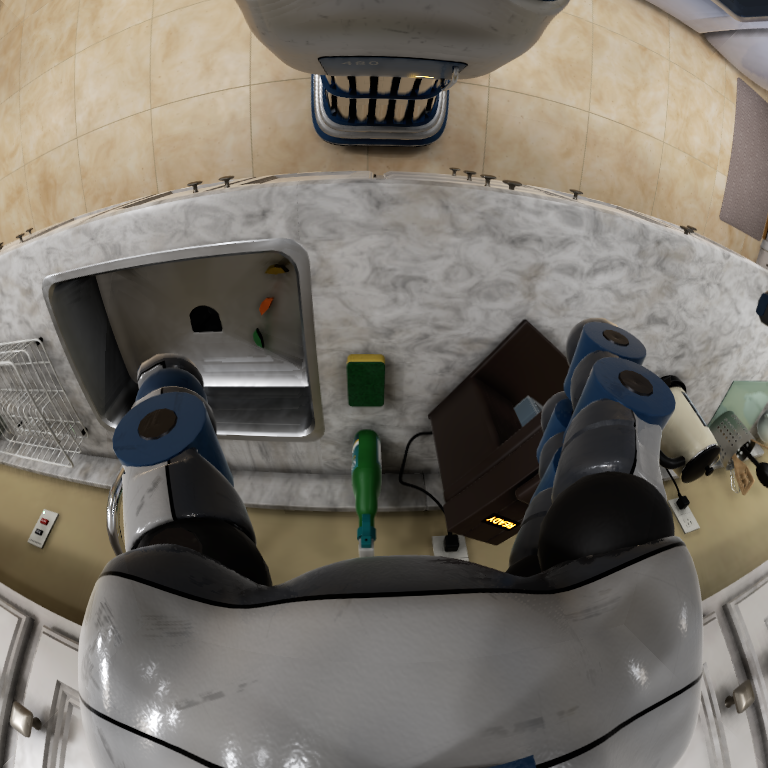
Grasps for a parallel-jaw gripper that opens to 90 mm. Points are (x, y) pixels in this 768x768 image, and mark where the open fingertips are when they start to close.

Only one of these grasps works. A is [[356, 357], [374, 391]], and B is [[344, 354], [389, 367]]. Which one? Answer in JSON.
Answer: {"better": "B", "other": "too_narrow"}

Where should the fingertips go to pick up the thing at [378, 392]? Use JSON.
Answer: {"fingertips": [[342, 377], [389, 377]]}

